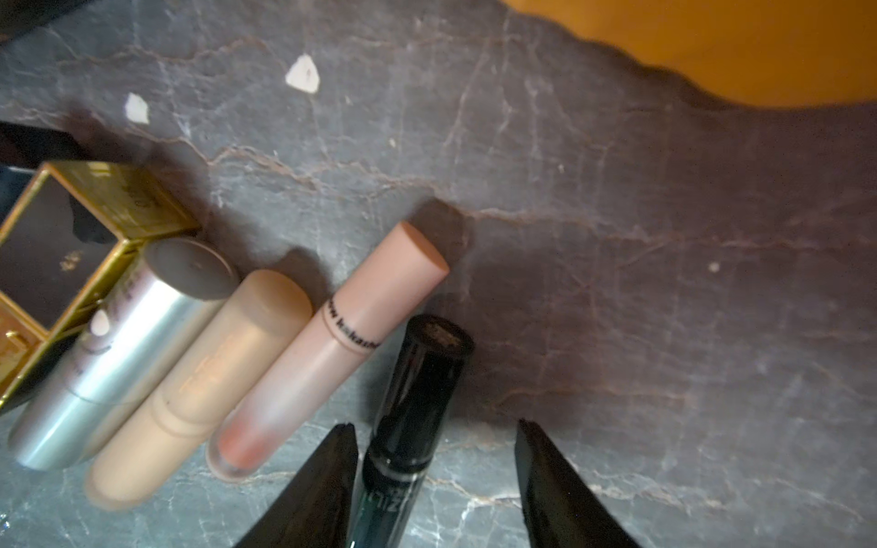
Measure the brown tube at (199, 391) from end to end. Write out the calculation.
Actual size ≈ 8.7 cm
Endpoints: (103, 508), (292, 281)
Size in the image = √((292 − 103)² + (508 − 281)²) = 295 px
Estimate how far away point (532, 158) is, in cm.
8.5
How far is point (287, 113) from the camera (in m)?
0.084
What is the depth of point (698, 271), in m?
0.091
